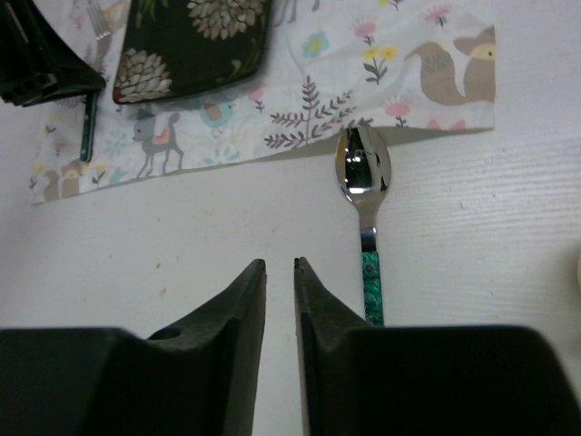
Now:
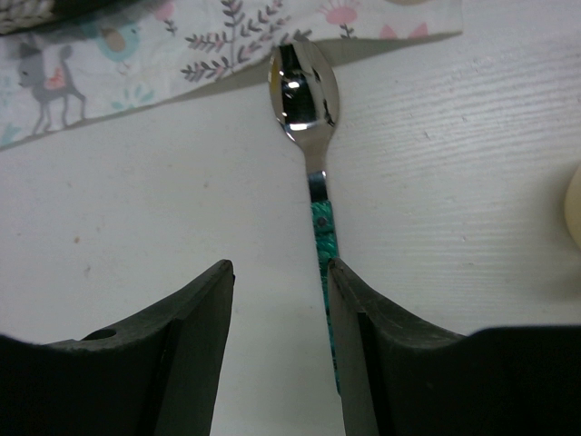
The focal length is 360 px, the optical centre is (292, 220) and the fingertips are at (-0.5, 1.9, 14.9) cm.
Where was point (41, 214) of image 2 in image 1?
[131, 242]
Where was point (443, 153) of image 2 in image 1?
[475, 221]
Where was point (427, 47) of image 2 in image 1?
[465, 137]
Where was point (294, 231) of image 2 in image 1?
[345, 274]
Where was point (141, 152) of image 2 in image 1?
[222, 199]
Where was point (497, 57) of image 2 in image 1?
[523, 149]
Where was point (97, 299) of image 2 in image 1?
[168, 317]
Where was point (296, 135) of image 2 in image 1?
[353, 197]
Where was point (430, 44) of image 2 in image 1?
[468, 135]
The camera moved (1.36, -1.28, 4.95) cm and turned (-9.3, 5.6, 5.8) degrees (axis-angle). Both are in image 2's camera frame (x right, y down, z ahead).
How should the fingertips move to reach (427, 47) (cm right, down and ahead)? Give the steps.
In image 1: (465, 137)
Lens distortion: small, but the parallax is too slight for a reliable depth
Depth by eye: about 20.3 cm
Right of the camera: about 7.7 cm
Down from the camera: about -9.9 cm
From the fingertips = (right, down, depth) - fingertips = (7.7, -9.9, 20.3) - (-0.5, 1.9, 14.9) = (8.2, -11.8, 5.4) cm
If I closed now, would that point be between the fingertips? no
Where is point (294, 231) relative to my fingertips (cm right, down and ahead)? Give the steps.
In image 1: (345, 274)
Lens distortion: small, but the parallax is too slight for a reliable depth
Depth by eye: about 22.7 cm
Right of the camera = (x - centre x) * depth / focal length = (294 - 292) * 22.7 / 360 = 0.1 cm
Down from the camera = (y - centre y) * depth / focal length = (231 - 220) * 22.7 / 360 = 0.7 cm
From the fingertips = (right, down, depth) - fingertips = (0.1, 0.7, 22.7) - (-0.5, 1.9, 14.9) = (0.6, -1.2, 7.8) cm
If I closed now, would that point be between the fingertips? no
